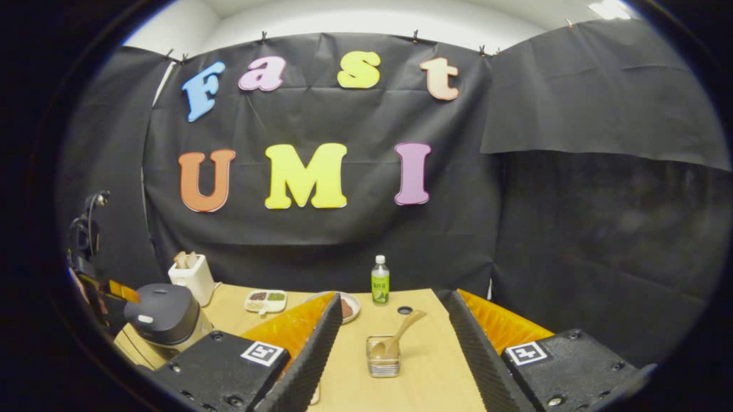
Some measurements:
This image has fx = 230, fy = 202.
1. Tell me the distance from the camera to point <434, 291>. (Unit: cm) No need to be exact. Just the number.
103
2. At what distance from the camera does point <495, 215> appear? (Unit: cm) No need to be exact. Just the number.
99
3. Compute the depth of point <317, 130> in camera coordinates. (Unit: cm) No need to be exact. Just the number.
93
